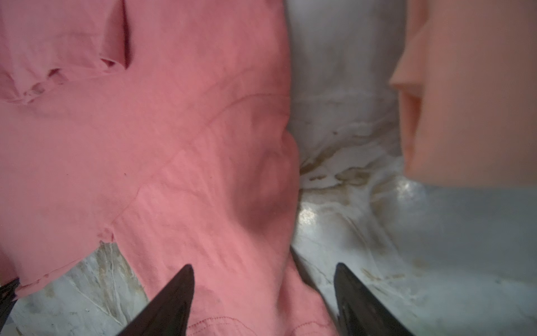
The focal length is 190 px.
Q1. fingertips to the pale peach t-shirt at (465, 102), full move in tool frame pls
I need it in cm.
A1. right 5.3; up 7.9; back 1.1

